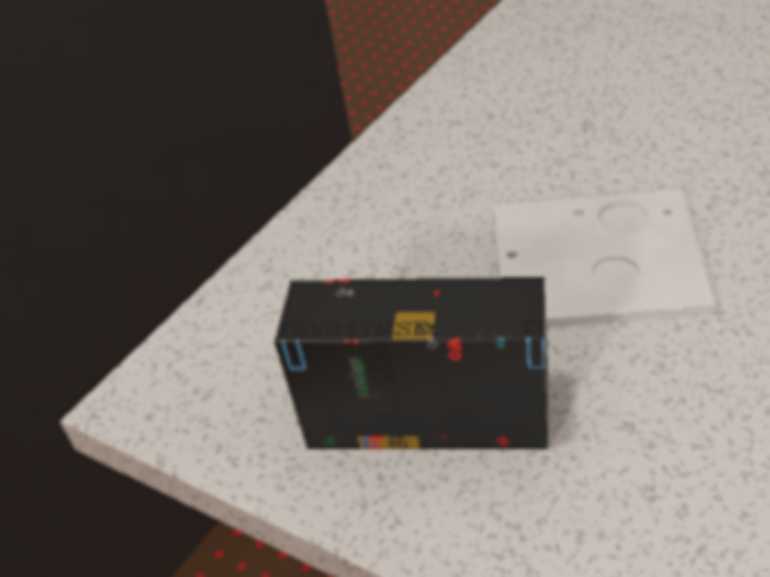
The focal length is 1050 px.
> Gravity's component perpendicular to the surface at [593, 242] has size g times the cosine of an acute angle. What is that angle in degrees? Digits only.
0
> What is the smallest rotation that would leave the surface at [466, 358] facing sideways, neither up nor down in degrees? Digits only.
0
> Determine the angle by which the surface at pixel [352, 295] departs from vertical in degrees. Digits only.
90
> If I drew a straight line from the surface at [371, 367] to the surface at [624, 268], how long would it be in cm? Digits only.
20
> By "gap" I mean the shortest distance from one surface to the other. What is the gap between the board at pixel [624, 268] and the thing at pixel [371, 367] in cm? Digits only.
5
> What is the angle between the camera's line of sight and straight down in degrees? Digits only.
48
